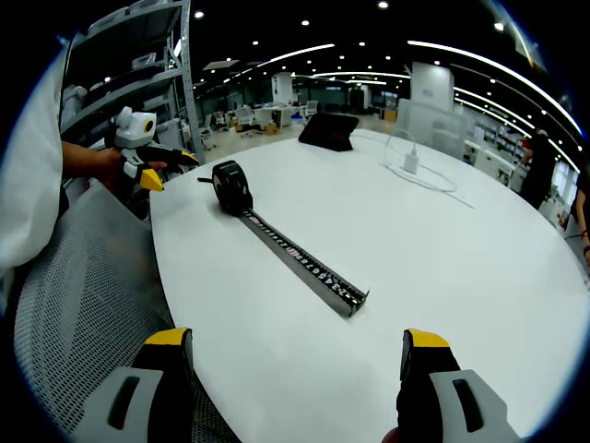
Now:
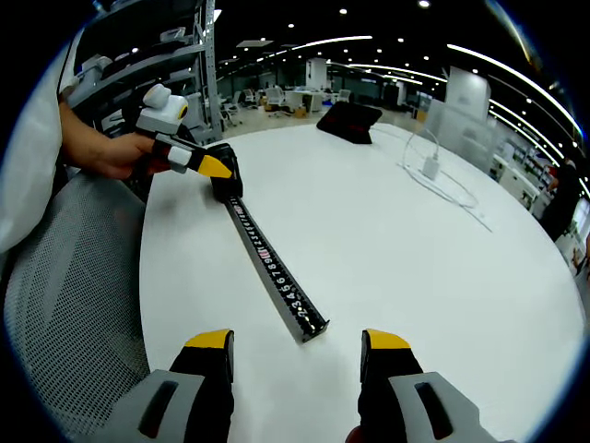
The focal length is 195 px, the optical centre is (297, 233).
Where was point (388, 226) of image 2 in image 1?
[386, 216]
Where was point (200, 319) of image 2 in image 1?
[247, 321]
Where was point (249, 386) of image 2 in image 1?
[313, 368]
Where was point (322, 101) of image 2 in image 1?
[291, 115]
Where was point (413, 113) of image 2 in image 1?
[380, 114]
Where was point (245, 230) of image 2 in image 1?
[268, 236]
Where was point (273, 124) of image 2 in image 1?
[246, 143]
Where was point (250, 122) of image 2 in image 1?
[223, 144]
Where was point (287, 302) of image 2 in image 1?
[328, 286]
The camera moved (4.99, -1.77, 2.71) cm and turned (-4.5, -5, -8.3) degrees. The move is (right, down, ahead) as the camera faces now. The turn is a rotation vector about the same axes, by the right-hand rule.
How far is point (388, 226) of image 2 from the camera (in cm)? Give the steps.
In image 1: (386, 216)
Lens distortion: too large to triangulate
Depth: about 26.4 cm
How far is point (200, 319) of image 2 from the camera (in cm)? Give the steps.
In image 1: (247, 321)
Lens distortion: too large to triangulate
Depth: about 16.1 cm
